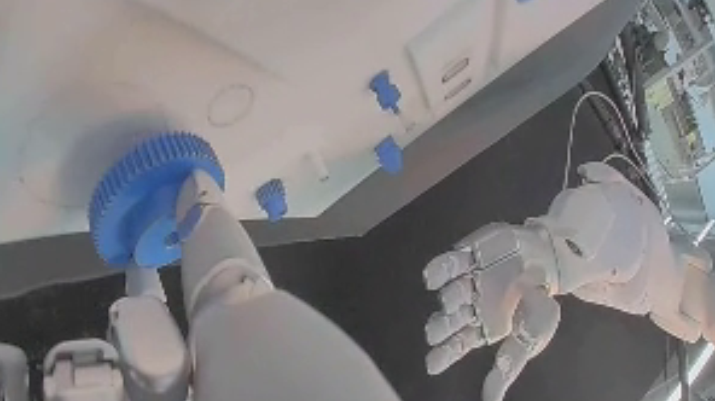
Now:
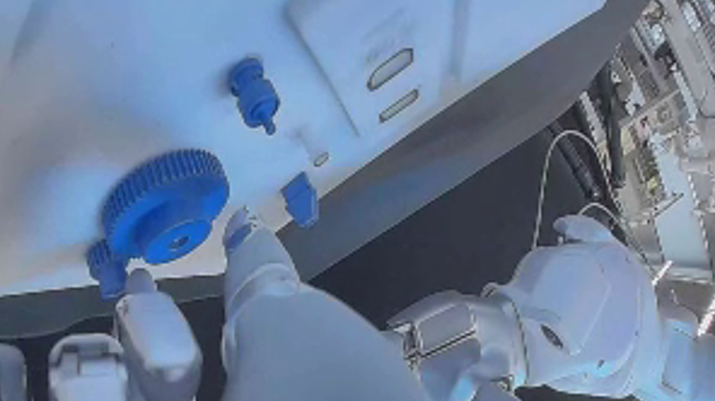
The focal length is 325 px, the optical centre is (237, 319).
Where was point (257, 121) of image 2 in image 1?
[387, 106]
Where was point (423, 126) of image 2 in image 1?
[472, 97]
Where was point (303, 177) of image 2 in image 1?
[389, 138]
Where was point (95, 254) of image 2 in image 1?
[267, 190]
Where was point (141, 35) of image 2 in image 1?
[344, 62]
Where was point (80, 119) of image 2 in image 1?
[300, 102]
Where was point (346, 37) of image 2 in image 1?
[434, 58]
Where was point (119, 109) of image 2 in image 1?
[318, 98]
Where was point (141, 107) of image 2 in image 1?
[328, 97]
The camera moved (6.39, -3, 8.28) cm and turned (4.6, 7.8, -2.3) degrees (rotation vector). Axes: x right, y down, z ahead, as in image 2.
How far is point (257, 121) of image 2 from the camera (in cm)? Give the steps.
Match in image 1: (387, 106)
Lens distortion: too large to triangulate
Estimated depth: about 10.4 cm
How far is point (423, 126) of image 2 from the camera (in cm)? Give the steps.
Match in image 1: (472, 97)
Lens distortion: too large to triangulate
Estimated depth: about 21.0 cm
